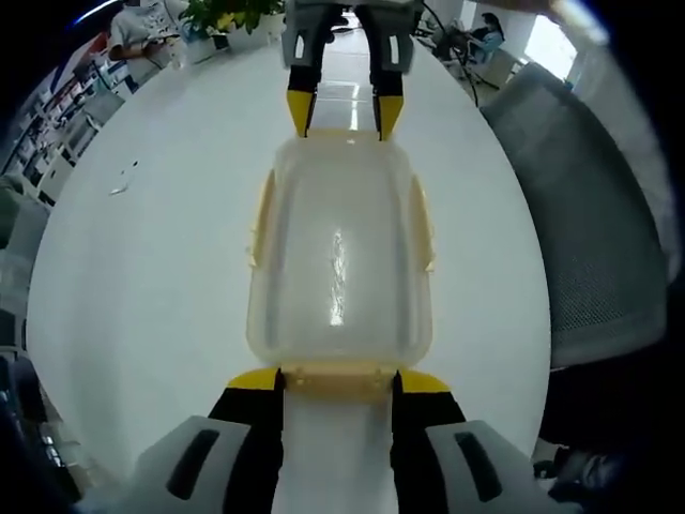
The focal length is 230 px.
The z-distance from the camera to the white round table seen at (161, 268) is 178 millimeters.
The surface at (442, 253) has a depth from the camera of 184 millimeters.
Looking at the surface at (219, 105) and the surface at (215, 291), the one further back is the surface at (219, 105).
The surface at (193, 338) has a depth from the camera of 157 millimeters.
